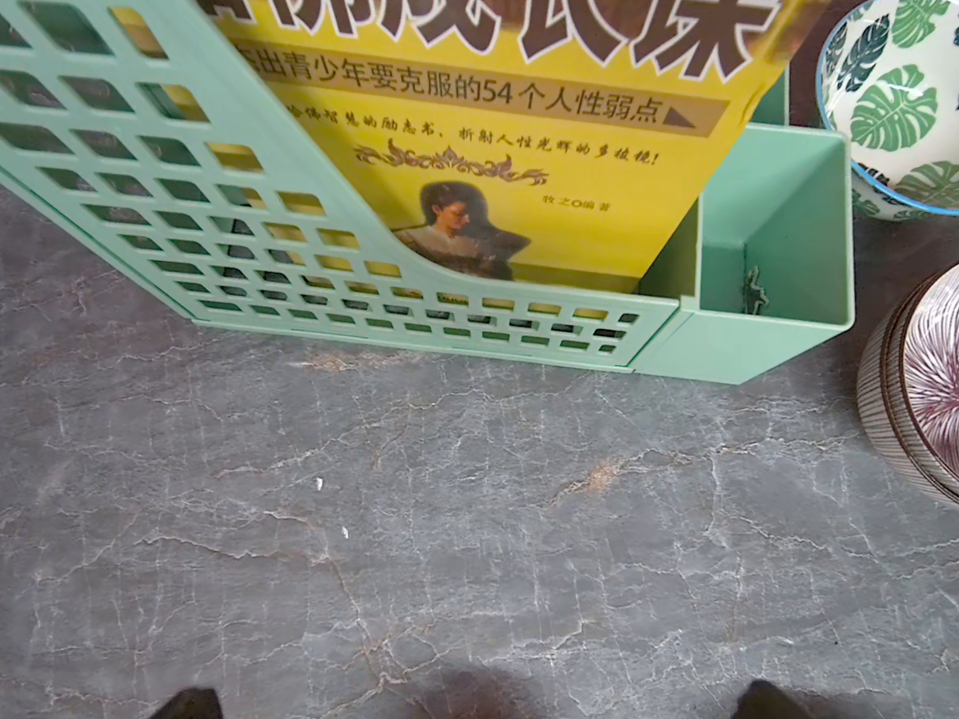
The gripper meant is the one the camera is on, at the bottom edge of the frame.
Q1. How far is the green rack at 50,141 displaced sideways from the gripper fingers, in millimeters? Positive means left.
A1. 132

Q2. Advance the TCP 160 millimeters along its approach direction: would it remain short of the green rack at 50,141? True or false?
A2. False.

